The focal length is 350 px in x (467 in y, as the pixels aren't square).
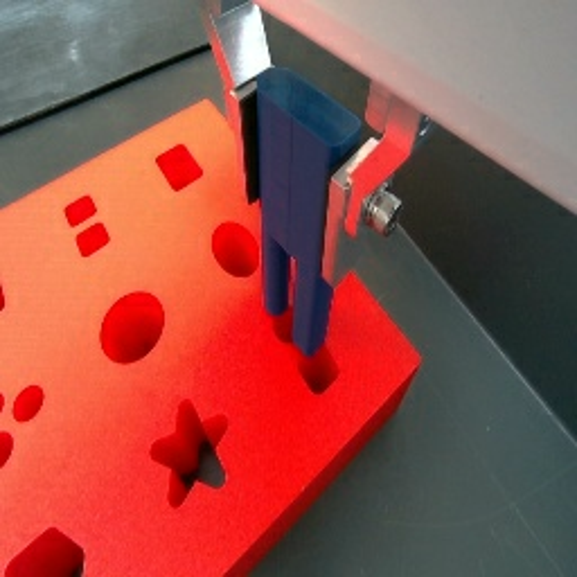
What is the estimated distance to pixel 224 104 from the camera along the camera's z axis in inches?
14.59

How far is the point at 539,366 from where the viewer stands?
0.223 metres

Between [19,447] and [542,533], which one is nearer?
[19,447]

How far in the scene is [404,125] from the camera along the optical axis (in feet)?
0.303

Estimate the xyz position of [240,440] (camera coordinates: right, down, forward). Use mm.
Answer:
(-20, 55, 169)

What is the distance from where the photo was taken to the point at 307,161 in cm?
11.9

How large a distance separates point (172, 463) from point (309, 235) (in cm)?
11.8

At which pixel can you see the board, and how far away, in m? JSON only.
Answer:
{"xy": [136, 418], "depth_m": 0.173}

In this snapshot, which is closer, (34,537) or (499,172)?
(34,537)

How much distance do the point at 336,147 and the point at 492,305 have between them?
0.189 m

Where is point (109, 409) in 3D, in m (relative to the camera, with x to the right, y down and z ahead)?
(-0.087, 0.046, 0.176)

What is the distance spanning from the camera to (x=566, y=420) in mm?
216

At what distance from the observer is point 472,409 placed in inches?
8.82

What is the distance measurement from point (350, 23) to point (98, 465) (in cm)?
17.1

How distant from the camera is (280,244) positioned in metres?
0.153

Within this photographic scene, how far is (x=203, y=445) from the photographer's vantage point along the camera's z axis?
8.38 inches

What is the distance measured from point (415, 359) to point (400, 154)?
11.2cm

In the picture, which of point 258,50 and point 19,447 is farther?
point 19,447
